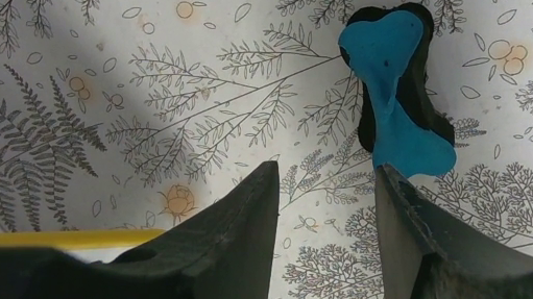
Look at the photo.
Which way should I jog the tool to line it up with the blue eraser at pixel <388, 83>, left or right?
Right.
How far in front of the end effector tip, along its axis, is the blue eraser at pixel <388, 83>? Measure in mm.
47 millimetres.
